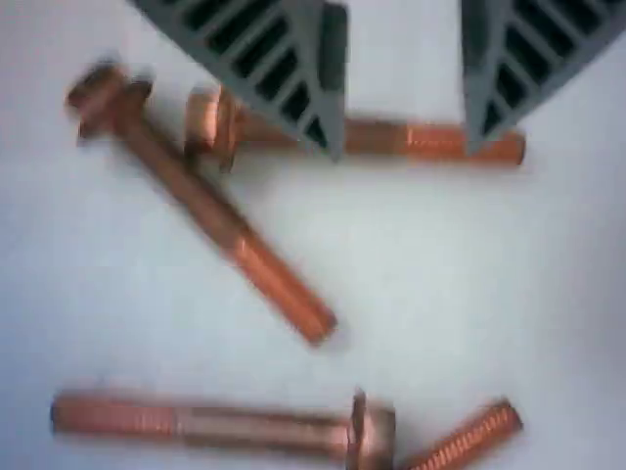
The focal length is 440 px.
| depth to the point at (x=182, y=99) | 246 mm |
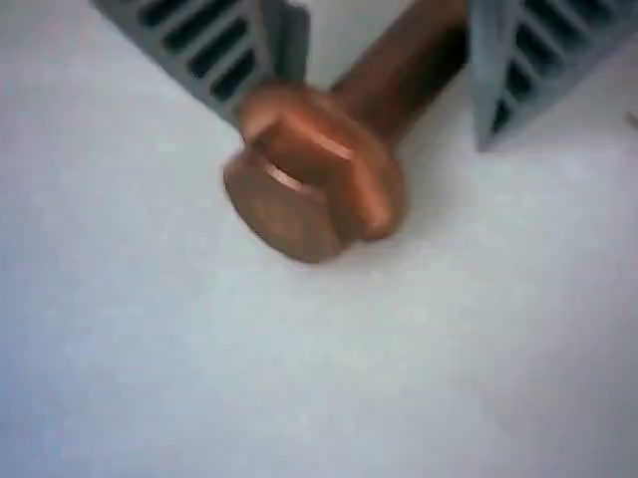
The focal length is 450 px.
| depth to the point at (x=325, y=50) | 125 mm |
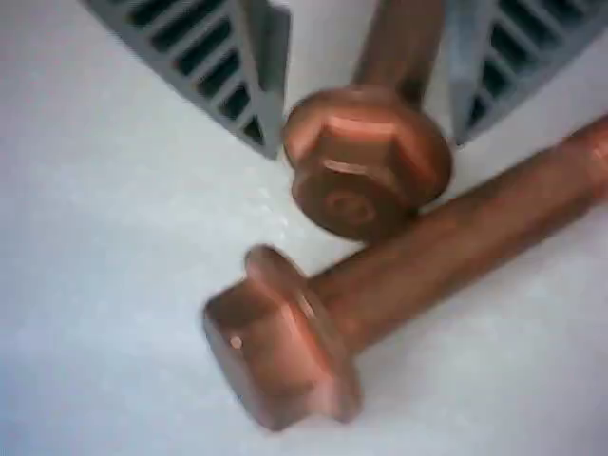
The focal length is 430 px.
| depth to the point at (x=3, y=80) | 135 mm |
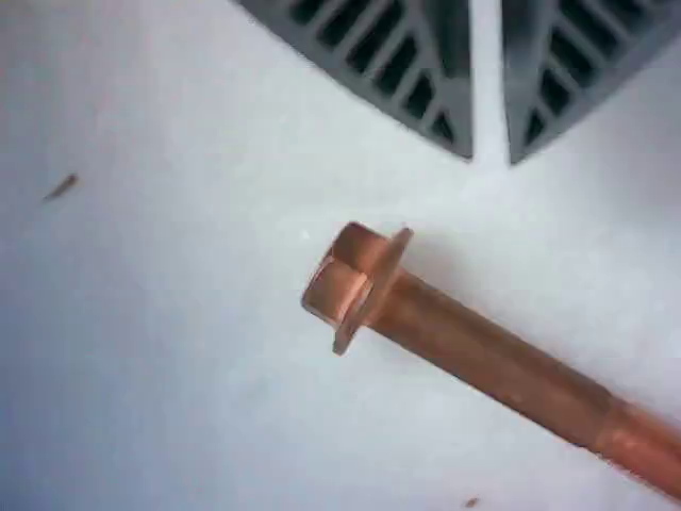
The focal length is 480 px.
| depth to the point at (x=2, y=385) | 160 mm |
